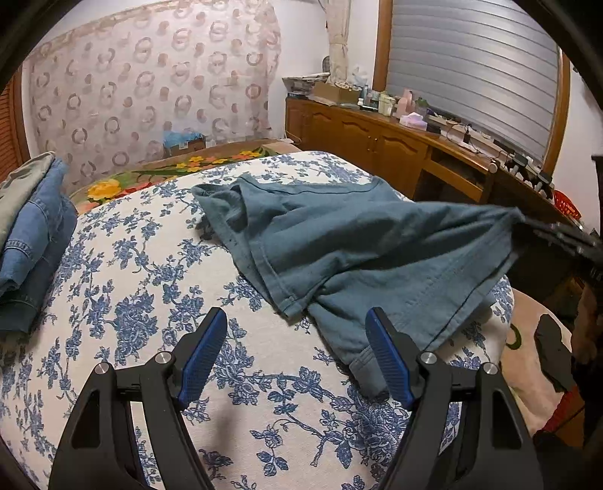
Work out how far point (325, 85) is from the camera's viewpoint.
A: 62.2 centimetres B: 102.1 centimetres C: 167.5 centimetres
C
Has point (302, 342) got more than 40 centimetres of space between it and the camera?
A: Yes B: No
B
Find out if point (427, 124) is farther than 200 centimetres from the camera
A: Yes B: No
B
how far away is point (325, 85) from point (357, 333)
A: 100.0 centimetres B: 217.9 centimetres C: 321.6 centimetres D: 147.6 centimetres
B
